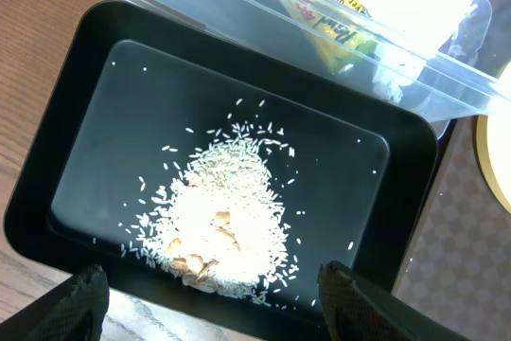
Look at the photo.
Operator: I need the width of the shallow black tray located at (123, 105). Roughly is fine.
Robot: 19 centimetres
